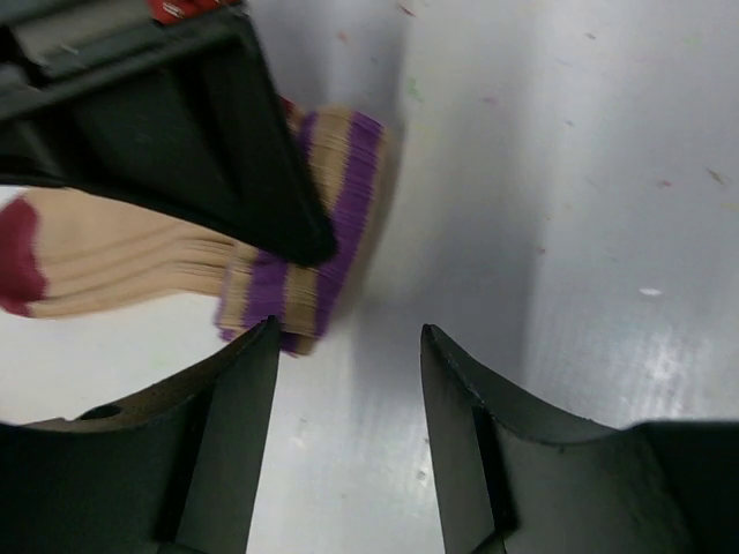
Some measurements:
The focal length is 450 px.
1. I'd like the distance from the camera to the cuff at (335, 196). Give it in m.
0.15 meters
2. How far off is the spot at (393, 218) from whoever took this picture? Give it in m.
0.18 meters
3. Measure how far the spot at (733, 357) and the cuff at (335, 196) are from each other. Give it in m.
0.14 meters
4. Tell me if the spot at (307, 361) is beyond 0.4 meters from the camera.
nope
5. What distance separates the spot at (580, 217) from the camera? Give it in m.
0.15 meters
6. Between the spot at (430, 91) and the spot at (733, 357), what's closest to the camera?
the spot at (733, 357)
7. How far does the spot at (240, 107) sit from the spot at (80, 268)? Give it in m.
0.15 meters
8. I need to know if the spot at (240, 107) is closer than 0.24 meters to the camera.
yep
